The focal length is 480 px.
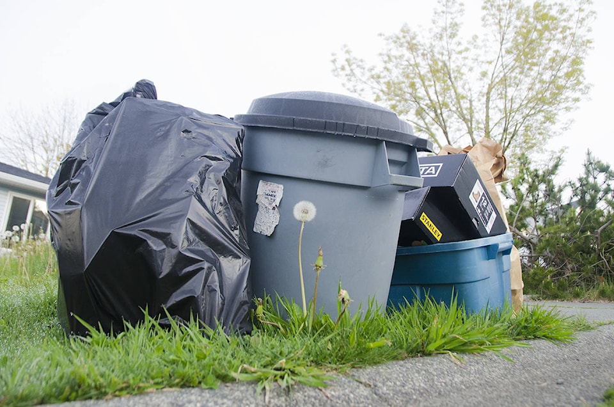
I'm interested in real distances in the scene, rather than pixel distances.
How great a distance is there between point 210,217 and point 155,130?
1.47ft

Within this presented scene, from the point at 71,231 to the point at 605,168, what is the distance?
24.2 feet

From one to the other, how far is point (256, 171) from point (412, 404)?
1.22 meters

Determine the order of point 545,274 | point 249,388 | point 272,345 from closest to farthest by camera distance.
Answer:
point 249,388
point 272,345
point 545,274

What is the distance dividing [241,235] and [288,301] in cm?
36

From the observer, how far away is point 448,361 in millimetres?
1737

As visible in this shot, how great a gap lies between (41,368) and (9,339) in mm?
988

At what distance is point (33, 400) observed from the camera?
110cm

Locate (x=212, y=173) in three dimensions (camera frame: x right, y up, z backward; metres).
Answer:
(-0.39, 0.13, -1.96)

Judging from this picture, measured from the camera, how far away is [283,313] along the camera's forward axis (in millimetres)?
2080

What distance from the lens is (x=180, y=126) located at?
6.59 ft

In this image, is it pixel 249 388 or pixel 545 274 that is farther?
pixel 545 274

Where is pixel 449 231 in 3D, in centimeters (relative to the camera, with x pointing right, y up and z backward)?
(80, -16, -268)

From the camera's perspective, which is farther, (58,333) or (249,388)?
(58,333)

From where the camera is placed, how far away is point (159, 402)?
115 cm

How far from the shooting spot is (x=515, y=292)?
3229 millimetres

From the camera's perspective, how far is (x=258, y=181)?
2.20 m

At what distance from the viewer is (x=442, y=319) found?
208 cm

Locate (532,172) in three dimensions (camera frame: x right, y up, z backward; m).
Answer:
(3.55, 0.49, -7.48)

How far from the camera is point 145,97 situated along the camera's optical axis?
7.47 feet

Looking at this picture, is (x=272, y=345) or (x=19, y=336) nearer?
(x=272, y=345)

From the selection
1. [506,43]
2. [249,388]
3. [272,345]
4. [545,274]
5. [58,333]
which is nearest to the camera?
[249,388]

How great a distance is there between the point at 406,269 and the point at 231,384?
5.10 ft
